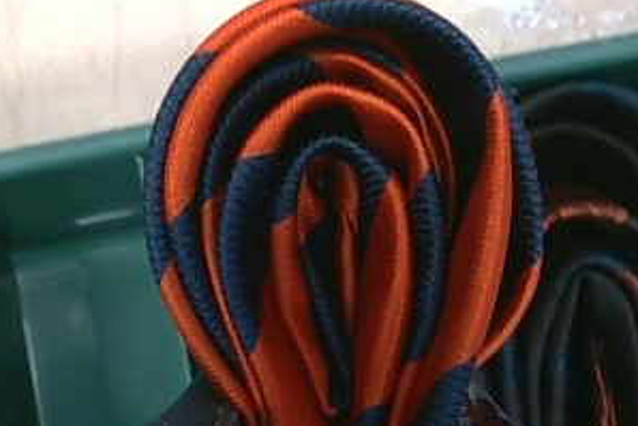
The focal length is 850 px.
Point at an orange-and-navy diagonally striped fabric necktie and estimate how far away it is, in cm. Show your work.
Location: (343, 195)
Edge pixels: (157, 279), (475, 374)
Size in pixels = sqrt((475 - 157)**2 + (374 - 279)**2) = 332 px
Physical size ~ 4.2 cm
Depth = focal length * physical size / size in pixels = 850 * 4.2 / 332 = 10.8 cm
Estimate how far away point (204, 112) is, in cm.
10.5
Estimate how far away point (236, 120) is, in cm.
10.5
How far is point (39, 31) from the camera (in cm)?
26.6
